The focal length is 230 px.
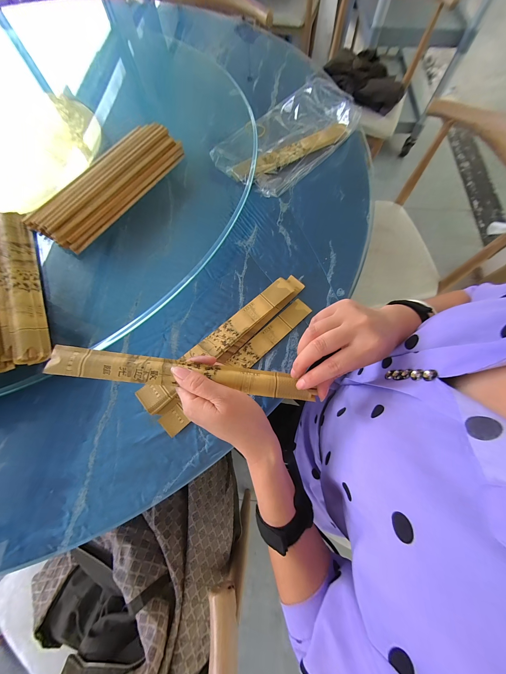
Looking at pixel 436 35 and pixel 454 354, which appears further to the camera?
pixel 436 35

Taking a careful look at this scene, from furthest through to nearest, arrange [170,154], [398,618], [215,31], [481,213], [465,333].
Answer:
[481,213] → [215,31] → [170,154] → [465,333] → [398,618]

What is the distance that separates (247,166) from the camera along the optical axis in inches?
17.16

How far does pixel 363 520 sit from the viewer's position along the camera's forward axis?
18.9cm

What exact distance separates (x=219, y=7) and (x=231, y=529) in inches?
69.98

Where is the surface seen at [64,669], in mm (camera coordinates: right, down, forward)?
(-315, 559, 374)

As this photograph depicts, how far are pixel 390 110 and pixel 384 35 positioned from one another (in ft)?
2.094

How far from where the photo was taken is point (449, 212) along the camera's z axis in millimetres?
1394

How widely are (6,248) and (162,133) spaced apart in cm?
30.7

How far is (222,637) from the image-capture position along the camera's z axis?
25.8cm

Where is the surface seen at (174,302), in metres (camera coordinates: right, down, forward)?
(-0.122, -0.053, 0.364)

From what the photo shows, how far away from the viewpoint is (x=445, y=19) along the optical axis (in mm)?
1049

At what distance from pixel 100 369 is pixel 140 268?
227mm

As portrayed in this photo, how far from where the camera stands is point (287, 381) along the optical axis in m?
0.246

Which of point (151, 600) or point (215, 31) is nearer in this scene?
point (151, 600)

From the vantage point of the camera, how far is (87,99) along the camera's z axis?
500 millimetres

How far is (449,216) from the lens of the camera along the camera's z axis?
1.383 metres

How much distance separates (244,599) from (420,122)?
2.554 m

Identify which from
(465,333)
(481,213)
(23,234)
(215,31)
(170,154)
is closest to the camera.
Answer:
(465,333)

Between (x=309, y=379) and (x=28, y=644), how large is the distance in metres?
0.794

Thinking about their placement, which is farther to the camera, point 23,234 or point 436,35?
point 436,35

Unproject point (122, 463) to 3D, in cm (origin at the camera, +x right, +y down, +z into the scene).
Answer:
(-16.3, 16.0, 28.7)

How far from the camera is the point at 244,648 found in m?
0.719
